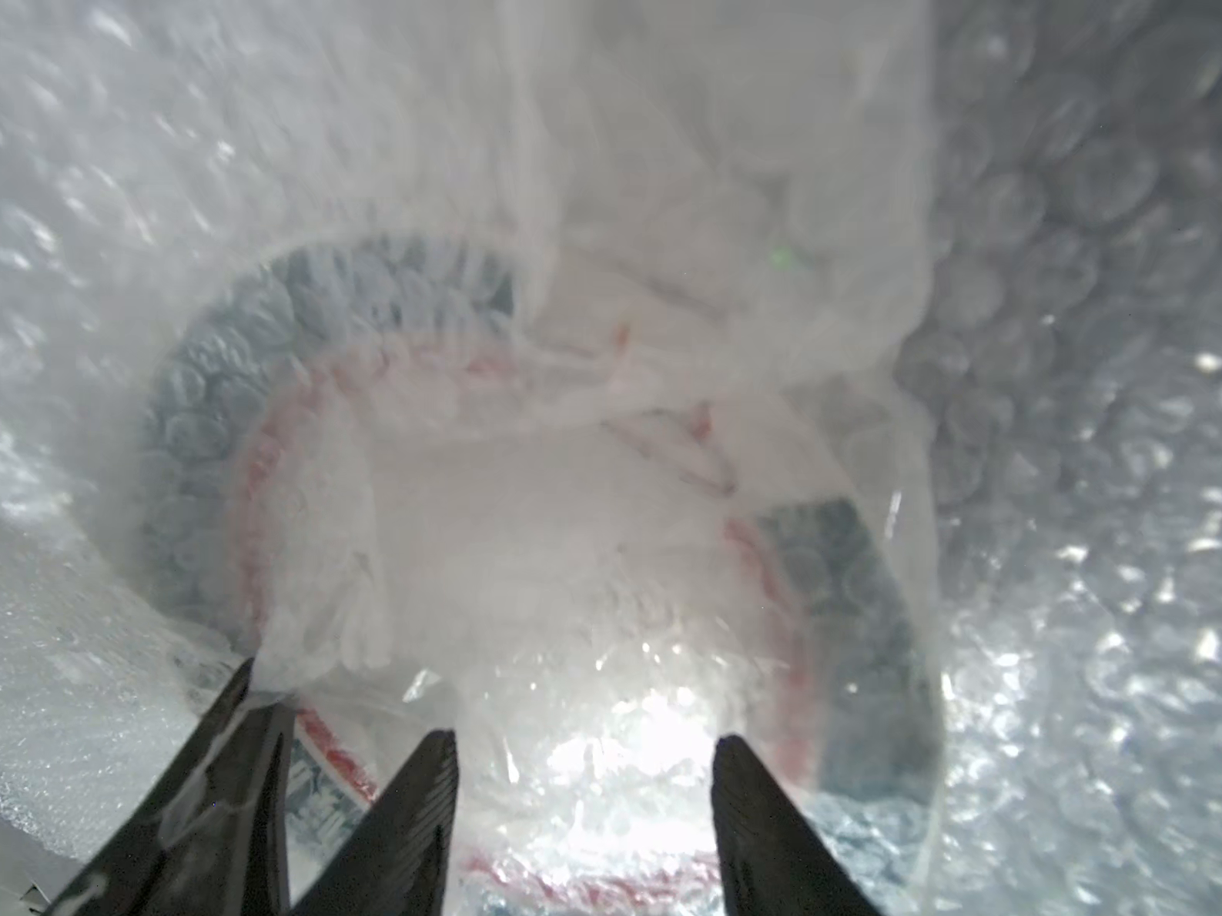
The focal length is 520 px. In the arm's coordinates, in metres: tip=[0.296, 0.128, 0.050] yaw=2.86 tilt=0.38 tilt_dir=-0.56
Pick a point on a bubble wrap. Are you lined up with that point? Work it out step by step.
Bubble wrap: pixel (1128, 363)
Where the gripper would land: (648, 642)
Gap right in the picture ~ 0.071 m
Gap up in the picture ~ 0.066 m
Picture right, in the arm's axes = (cos(yaw), sin(yaw)) = (cos(2.86), sin(2.86)) = (-0.961, 0.278)
Picture up, in the arm's axes = (-sin(yaw), cos(yaw)) = (-0.278, -0.961)
Move = gap right * picture right + gap up * picture up = 0.071 * (-0.961, 0.278) + 0.066 * (-0.278, -0.961) = (-0.087, -0.044) m
Target = tip + move = (0.296, 0.128) + (-0.087, -0.044) = (0.209, 0.084) m
Distance to move = sqrt((-0.087)**2 + (-0.044)**2) = 0.097 m
Lined up (within 0.02 m)? 0.097 >= 0.02, so no
